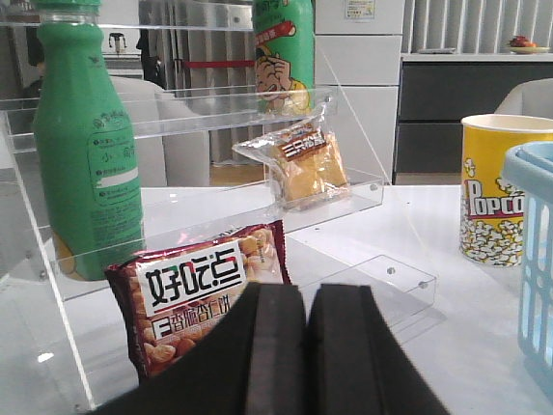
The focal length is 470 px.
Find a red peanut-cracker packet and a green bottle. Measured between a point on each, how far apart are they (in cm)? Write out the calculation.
Red peanut-cracker packet: pixel (175, 293), depth ≈ 33.4 cm
Green bottle: pixel (84, 142), depth ≈ 32.1 cm
Difference in the image plane ≈ 11.9 cm
Depth difference = 33.4 - 32.1 = 1.3 cm
Distance = √(difference in the image plane² + depth difference²) = √(11.9² + 1.3²) = 12.0 cm
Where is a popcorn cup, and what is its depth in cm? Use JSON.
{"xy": [492, 203], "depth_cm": 57.3}
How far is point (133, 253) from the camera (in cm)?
35.3
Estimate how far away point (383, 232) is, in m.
0.716
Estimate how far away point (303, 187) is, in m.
0.473
